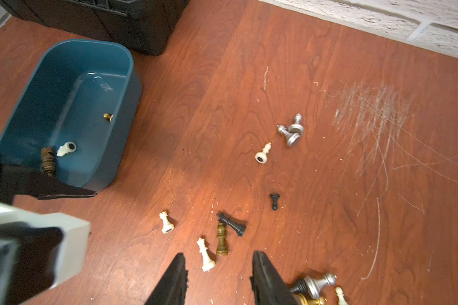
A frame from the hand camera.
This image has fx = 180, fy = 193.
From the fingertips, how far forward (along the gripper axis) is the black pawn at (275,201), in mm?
166 mm.

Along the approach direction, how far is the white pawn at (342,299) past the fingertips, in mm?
80 mm.

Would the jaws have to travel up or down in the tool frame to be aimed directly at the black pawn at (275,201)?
Down.

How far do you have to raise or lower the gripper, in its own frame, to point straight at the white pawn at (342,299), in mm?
177 mm down.

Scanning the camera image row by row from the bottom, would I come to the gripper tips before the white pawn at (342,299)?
No.

